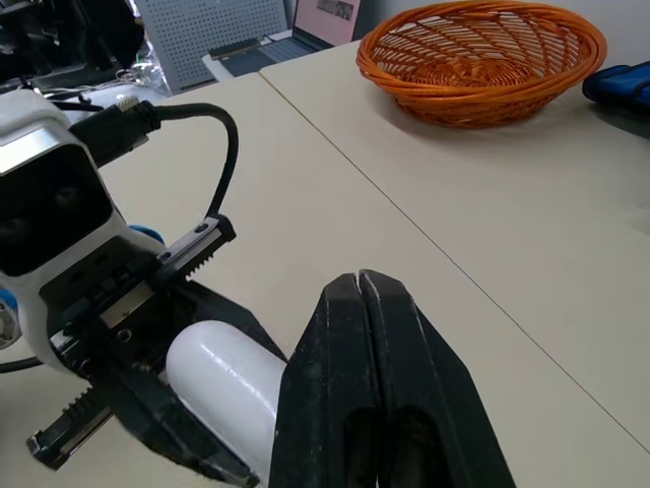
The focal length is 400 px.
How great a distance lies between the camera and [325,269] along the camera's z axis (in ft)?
1.106

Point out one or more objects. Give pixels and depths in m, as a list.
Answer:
- case [224,371]: 0.095 m

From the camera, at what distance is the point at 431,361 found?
0.065 m

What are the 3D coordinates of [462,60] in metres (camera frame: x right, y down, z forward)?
(0.188, -0.258, 0.545)

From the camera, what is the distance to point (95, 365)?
134 millimetres

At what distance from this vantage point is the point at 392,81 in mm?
423

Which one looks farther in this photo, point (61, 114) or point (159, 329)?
point (159, 329)

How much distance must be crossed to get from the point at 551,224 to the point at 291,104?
1.196ft

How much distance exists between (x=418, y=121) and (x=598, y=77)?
0.654 feet

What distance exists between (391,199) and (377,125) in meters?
0.139

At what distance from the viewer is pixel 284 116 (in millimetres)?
527

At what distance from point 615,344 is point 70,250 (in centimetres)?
32.0

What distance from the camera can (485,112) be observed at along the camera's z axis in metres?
0.423

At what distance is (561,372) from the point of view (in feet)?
0.842

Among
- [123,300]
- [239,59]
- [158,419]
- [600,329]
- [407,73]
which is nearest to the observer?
[158,419]

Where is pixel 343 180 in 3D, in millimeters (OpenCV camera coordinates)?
(18, -70, 419)

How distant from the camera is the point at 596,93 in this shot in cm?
43.8

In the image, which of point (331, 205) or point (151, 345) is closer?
point (151, 345)
